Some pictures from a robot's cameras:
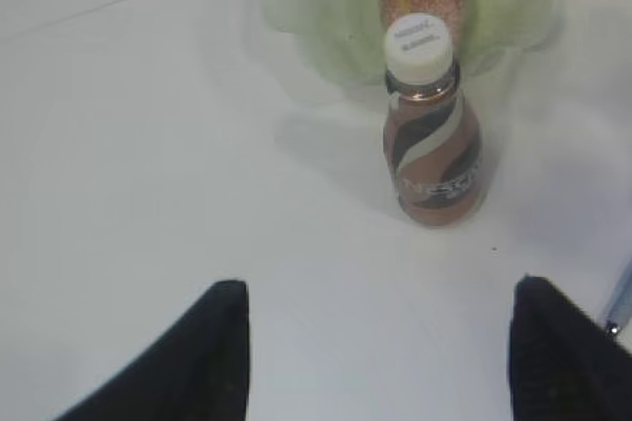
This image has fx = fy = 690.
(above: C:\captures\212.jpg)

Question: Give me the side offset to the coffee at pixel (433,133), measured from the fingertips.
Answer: 3.1cm right to line up with the coffee at pixel (433,133).

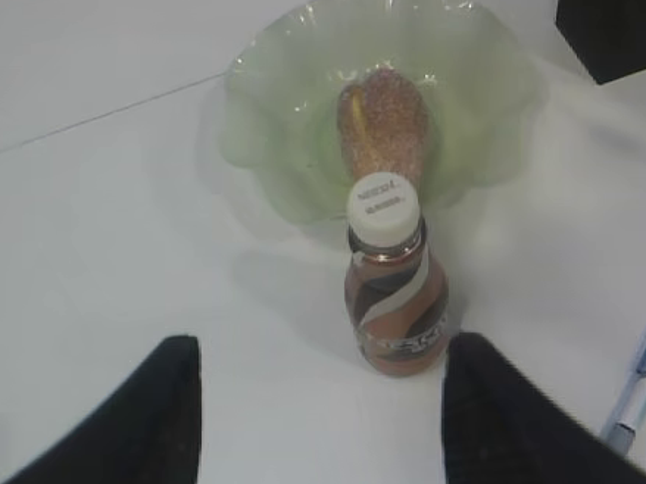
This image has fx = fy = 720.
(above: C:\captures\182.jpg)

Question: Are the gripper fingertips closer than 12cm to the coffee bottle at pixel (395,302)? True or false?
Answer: false

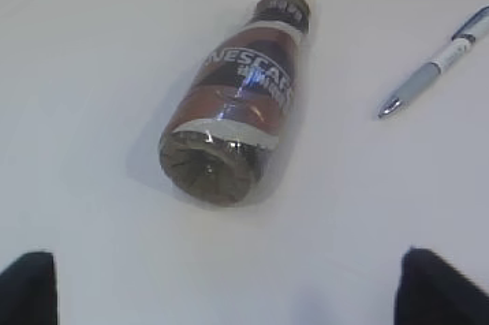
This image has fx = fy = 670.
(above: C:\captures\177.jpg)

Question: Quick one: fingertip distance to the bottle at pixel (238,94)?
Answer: Roughly 23.2cm.

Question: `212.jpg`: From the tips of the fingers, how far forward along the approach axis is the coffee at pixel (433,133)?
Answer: The coffee at pixel (433,133) is 23.4cm ahead.

